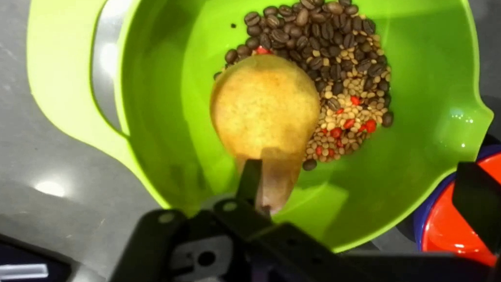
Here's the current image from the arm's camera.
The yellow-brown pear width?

2 inches

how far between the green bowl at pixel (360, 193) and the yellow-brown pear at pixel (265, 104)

4 inches

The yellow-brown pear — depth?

7 inches

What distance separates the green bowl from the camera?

9 inches

